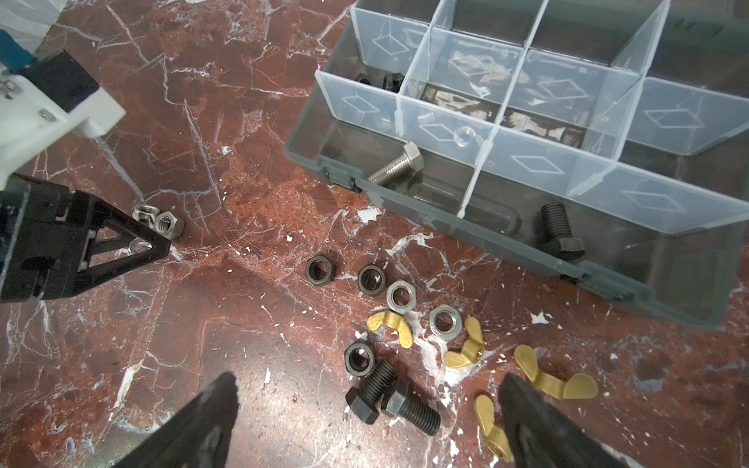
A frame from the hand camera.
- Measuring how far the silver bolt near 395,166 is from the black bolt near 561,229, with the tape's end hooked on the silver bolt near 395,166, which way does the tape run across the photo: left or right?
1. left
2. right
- 2
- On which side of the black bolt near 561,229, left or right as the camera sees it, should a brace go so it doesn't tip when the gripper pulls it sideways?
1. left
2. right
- 1
